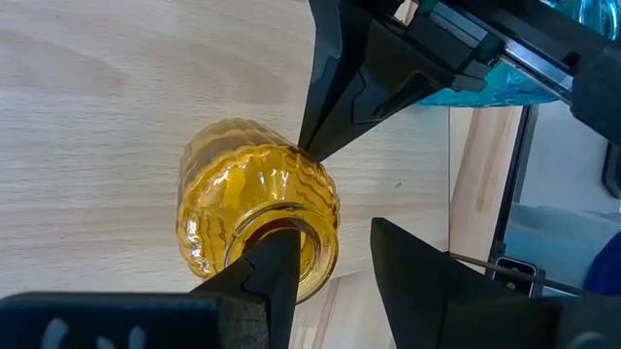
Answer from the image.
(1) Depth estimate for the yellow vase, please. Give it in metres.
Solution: 0.107 metres
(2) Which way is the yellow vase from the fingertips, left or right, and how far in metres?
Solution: 0.029 metres left
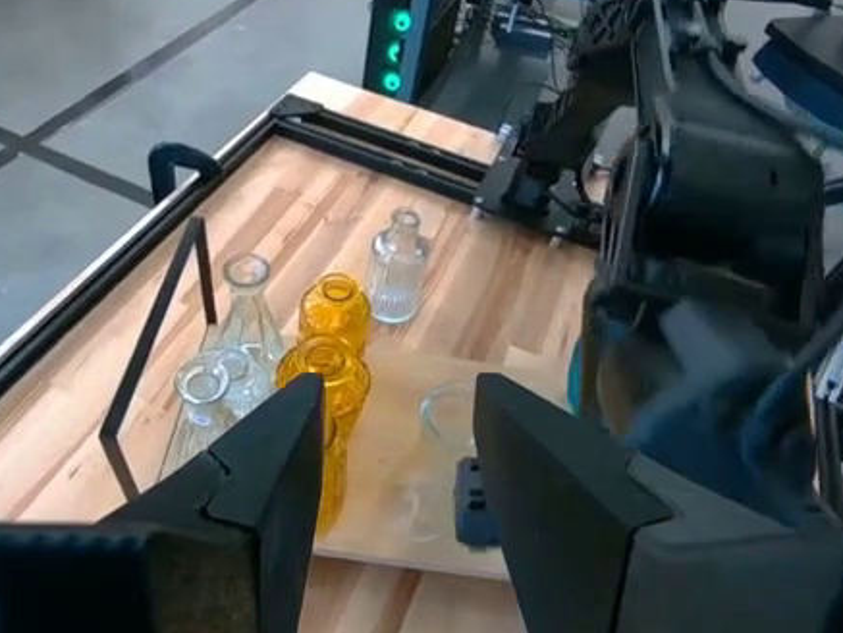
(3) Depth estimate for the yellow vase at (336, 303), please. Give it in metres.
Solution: 0.513 metres
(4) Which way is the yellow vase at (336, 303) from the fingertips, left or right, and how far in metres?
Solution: 0.024 metres left
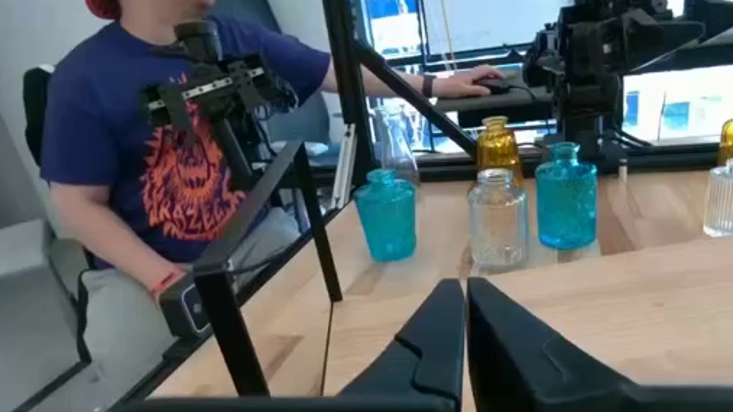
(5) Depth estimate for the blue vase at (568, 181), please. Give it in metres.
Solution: 0.487 metres
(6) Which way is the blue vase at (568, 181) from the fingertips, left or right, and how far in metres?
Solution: 0.144 metres right
